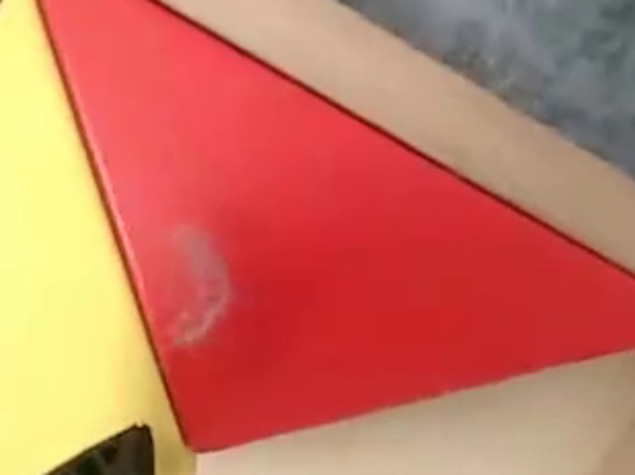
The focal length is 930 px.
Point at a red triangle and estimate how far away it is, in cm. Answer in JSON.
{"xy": [323, 276], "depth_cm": 12.7}
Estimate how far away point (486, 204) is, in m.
0.12
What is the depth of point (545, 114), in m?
0.13
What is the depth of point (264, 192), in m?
0.12
